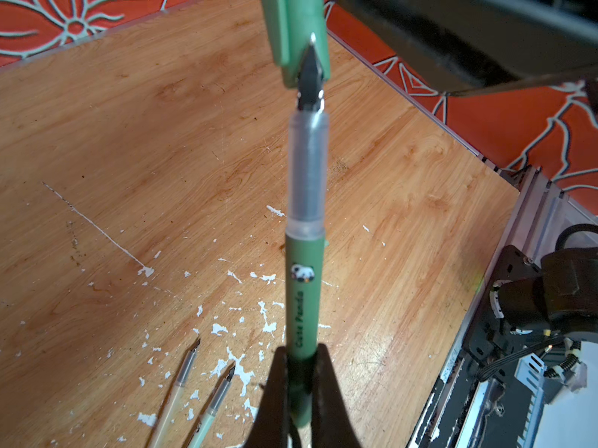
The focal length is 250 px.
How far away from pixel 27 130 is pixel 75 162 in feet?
0.263

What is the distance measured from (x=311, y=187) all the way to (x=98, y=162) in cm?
39.3

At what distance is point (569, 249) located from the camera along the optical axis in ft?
0.965

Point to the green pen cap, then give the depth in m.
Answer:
(295, 34), 0.056 m

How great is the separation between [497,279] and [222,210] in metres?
0.429

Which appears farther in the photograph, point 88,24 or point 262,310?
point 88,24

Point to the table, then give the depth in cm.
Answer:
[87, 155], 33.7 cm

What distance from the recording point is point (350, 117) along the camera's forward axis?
467 mm

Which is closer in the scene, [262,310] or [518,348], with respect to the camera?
[262,310]

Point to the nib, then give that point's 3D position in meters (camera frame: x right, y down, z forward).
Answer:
(310, 74), at (0.003, -0.033, 0.058)

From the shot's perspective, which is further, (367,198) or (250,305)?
(367,198)

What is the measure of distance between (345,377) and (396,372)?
2.67 inches

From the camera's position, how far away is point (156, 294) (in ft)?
0.971

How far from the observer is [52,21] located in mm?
385

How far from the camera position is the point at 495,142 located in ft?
1.788

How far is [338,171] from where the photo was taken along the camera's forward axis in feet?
1.362

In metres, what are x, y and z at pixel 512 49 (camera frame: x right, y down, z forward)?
(0.053, -0.040, 0.061)

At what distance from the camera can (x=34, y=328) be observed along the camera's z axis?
26.1 centimetres

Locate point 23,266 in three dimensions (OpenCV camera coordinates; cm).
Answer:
(-30.5, 4.4, 27.8)

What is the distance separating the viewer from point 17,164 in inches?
12.36
